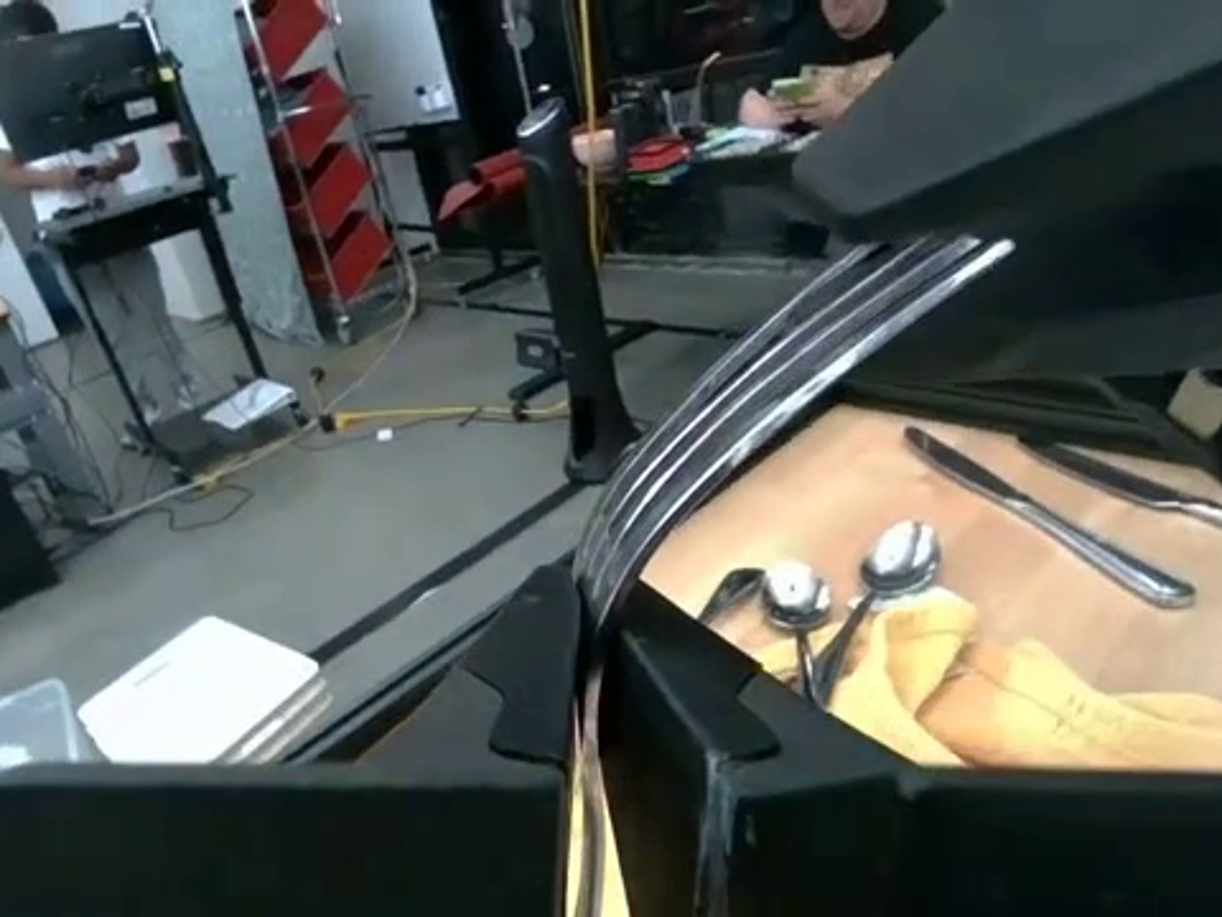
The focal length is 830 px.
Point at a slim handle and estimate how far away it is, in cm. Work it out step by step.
Pixel: (1162, 589)
Opposite edges: (1020, 514), (1191, 604)
Apparent span = √((1191 - 1020)² + (604 - 514)²) = 193 px
Real span ≈ 10.1 cm
Distance from the camera = focal length · real span / apparent span = 830 · 10.1 / 193 = 43.4 cm
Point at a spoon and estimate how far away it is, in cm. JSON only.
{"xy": [795, 587], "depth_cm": 46.0}
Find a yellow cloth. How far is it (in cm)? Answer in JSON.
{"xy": [963, 701], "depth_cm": 29.9}
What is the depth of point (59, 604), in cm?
284.5
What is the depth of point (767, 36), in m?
2.874
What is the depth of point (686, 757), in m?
0.066
